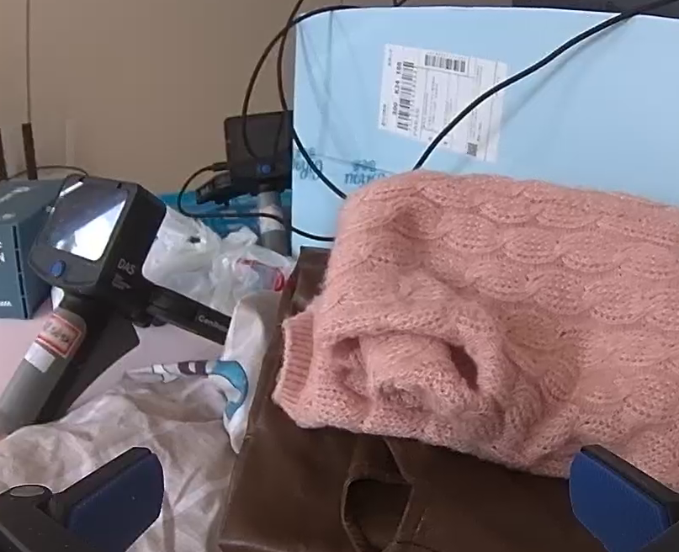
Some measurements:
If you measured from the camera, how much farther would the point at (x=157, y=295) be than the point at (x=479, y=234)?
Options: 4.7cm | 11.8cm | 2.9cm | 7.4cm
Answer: 11.8cm
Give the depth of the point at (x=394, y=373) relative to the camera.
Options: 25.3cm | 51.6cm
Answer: 25.3cm
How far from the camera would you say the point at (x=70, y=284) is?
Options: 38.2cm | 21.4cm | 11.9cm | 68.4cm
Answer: 38.2cm
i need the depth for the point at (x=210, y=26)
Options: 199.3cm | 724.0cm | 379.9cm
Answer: 199.3cm
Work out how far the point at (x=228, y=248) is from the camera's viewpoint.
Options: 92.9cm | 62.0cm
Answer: 62.0cm
